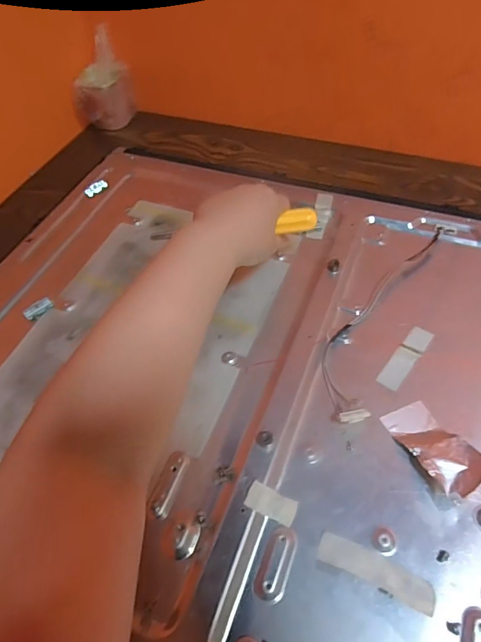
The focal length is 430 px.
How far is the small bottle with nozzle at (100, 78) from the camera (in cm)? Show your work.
Edge pixels: (98, 26), (117, 130)
Physical span ≈ 15.3 cm
Span in pixels = √((117 − 98)² + (130 − 26)²) = 106 px
Depth = focal length × physical span / span in pixels = 430 × 15.3 / 106 = 62.1 cm
